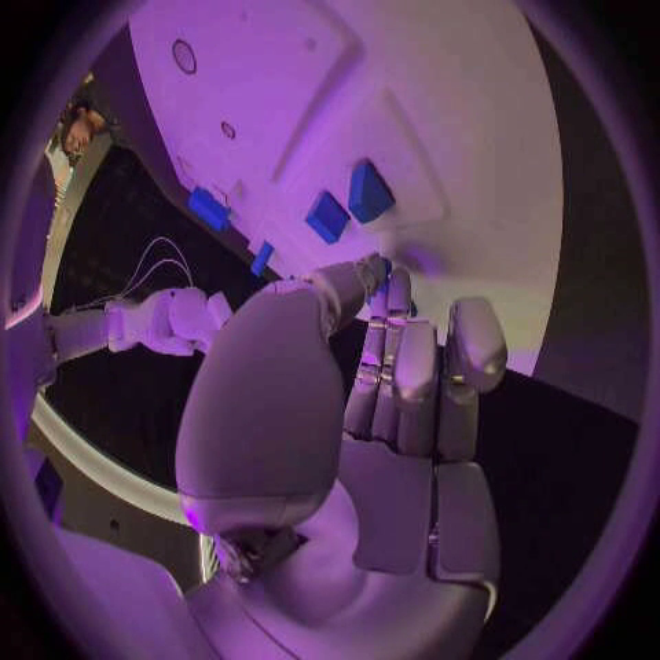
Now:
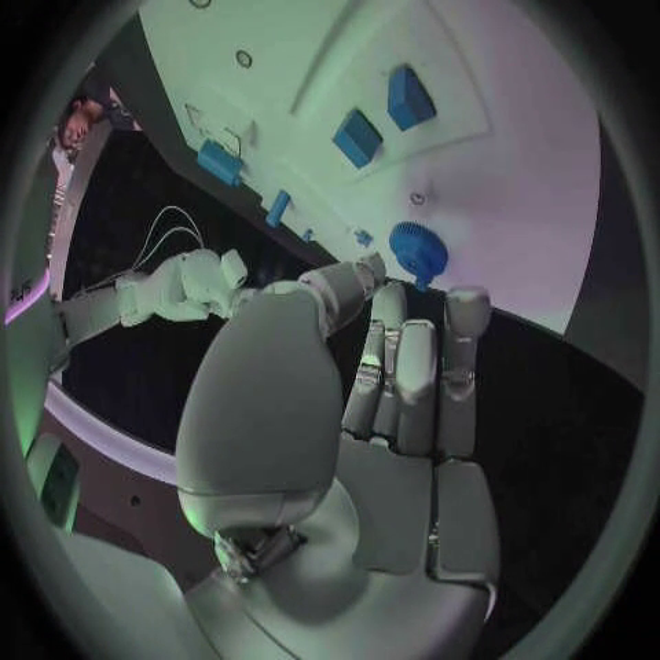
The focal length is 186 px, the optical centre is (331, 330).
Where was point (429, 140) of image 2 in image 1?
[391, 221]
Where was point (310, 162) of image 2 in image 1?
[290, 224]
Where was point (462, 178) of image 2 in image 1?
[424, 249]
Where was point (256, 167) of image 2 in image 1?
[243, 217]
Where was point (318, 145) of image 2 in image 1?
[296, 211]
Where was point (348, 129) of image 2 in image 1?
[318, 213]
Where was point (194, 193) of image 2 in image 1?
[186, 225]
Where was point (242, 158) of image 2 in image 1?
[230, 207]
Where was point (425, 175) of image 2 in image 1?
[391, 245]
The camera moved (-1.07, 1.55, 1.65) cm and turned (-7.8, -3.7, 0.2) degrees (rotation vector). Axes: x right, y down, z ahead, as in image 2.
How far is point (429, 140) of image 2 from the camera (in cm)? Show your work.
Match in image 1: (391, 221)
Lens distortion: too large to triangulate
Estimated depth ≈ 6.6 cm
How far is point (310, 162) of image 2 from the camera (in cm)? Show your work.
Match in image 1: (290, 224)
Lens distortion: too large to triangulate
Estimated depth ≈ 14.2 cm
